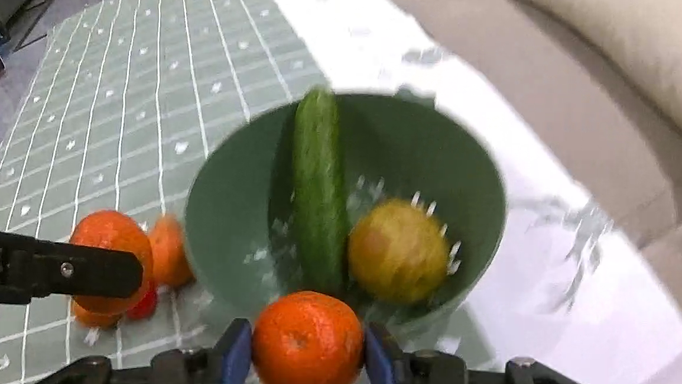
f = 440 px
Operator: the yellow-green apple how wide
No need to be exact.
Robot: It measures about 7 centimeters.
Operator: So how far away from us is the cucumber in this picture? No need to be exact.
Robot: It's about 29 centimeters away.
